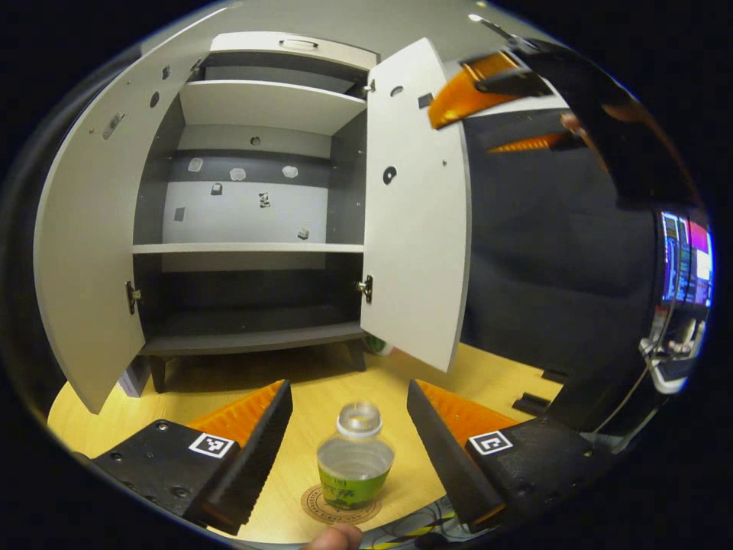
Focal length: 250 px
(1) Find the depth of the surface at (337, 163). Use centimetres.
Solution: 66.0
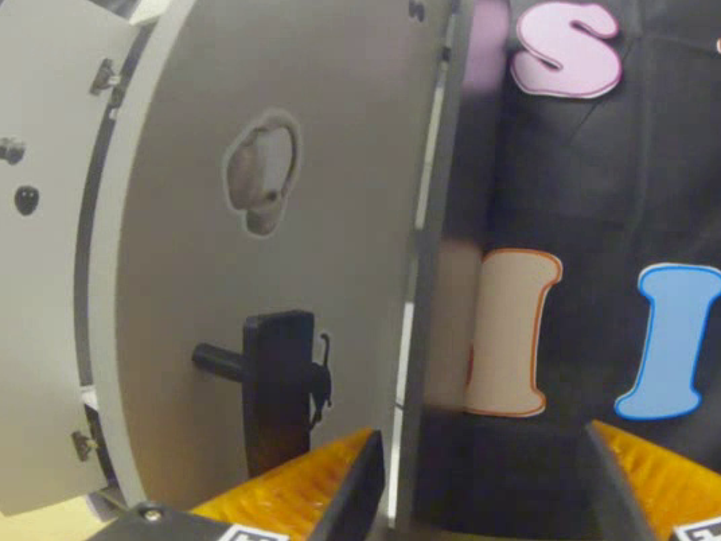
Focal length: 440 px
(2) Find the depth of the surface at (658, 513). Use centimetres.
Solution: 6.7
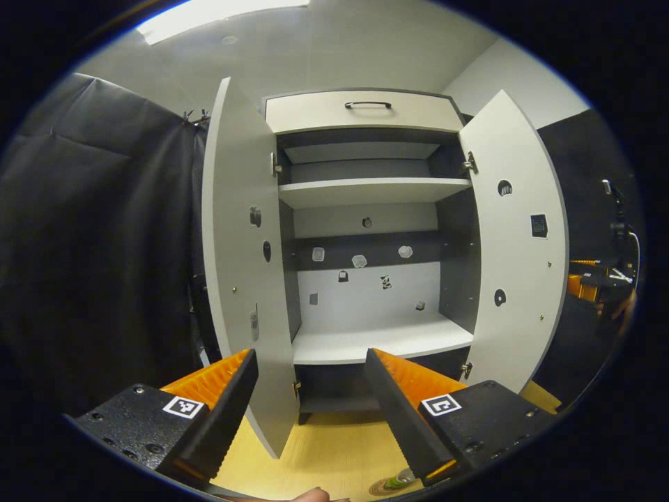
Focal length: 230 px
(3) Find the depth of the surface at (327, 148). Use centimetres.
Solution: 59.6
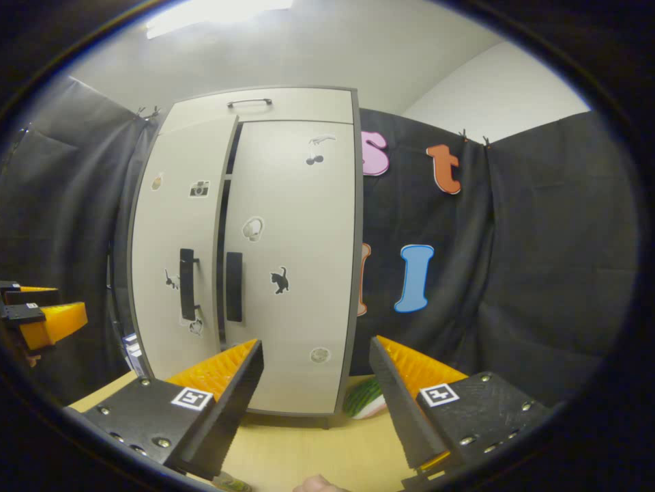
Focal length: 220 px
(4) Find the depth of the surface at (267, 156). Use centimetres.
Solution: 40.1
